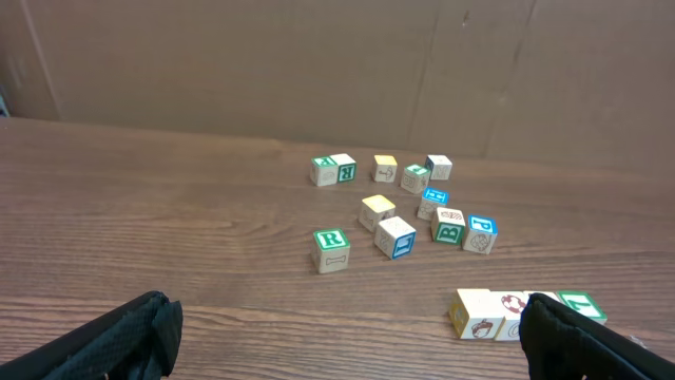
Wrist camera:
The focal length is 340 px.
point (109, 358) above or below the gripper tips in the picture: Below.
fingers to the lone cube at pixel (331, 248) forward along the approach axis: 19.7 centimetres.
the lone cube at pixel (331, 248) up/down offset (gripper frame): Down: 11.9 centimetres.
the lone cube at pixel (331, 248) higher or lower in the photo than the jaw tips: Higher.
